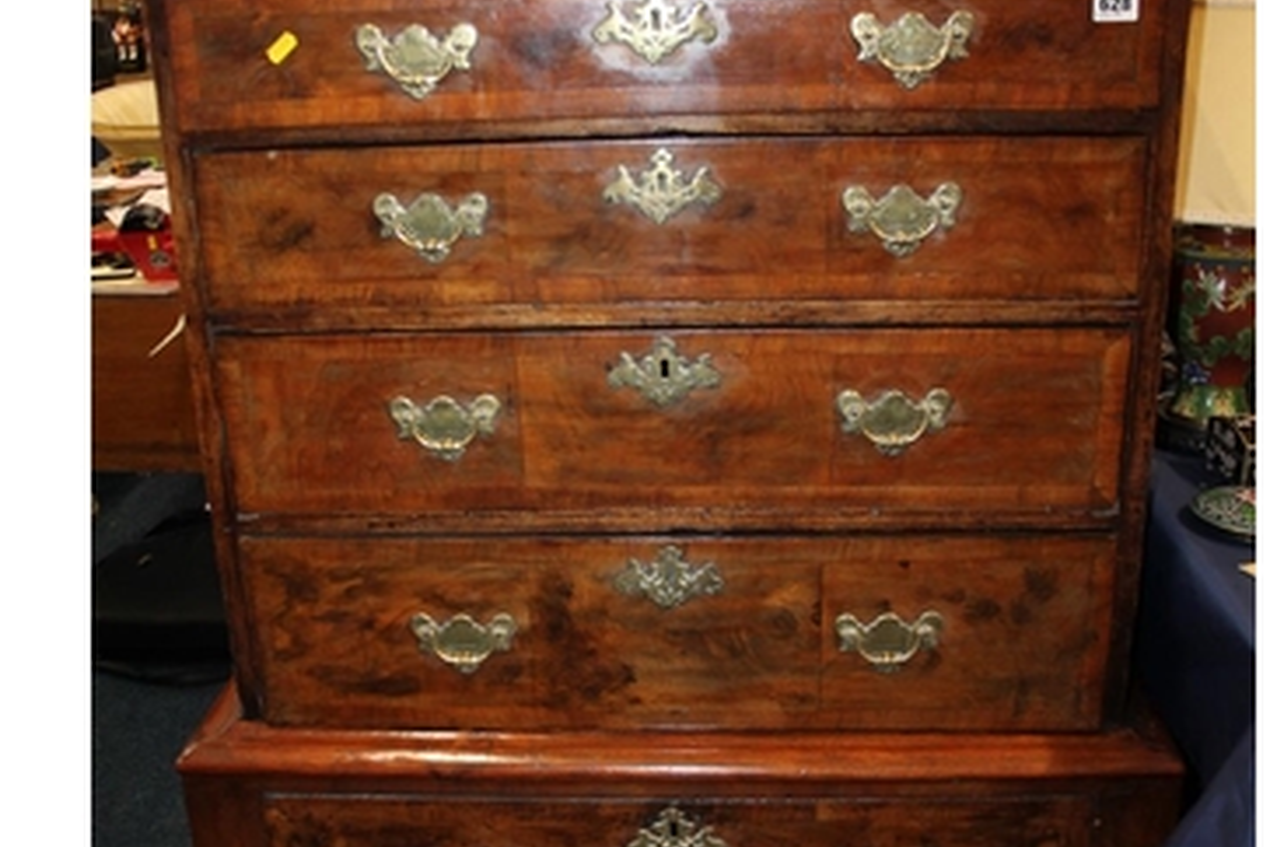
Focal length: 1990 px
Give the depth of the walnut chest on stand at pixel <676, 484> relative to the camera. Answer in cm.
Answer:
Maybe 194.8cm.
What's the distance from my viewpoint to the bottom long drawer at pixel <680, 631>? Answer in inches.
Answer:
It's 78.6in away.
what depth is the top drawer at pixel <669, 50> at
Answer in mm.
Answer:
1812mm from the camera.
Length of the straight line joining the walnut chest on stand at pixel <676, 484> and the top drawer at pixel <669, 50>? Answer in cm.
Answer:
That's roughly 42.1cm.
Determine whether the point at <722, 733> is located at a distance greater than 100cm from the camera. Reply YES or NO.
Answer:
YES.
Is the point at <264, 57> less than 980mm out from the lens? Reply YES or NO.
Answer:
NO.
